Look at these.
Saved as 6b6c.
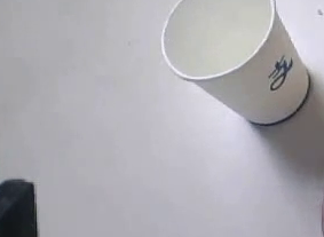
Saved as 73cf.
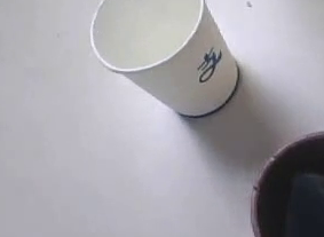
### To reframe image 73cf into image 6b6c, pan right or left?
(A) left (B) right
A

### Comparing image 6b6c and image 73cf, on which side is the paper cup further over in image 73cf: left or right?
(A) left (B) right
A

